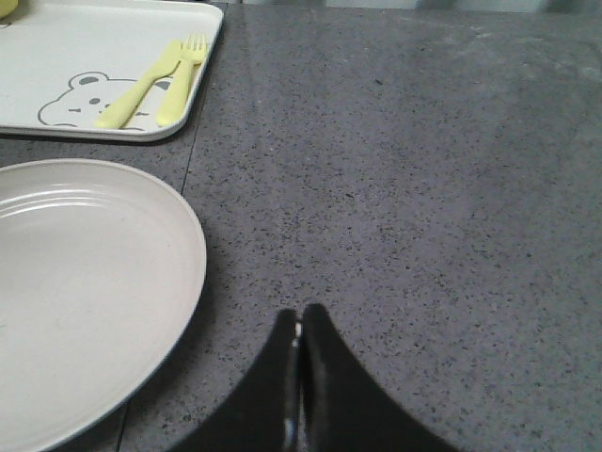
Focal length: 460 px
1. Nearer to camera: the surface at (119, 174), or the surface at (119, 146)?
The surface at (119, 174)
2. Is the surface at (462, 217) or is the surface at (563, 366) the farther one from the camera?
The surface at (462, 217)
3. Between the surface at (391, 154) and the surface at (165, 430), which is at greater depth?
The surface at (391, 154)
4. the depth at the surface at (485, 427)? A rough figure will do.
23 cm
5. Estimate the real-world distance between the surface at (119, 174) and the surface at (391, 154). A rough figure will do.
21 cm
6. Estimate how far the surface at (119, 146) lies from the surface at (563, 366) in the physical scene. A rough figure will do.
34 cm
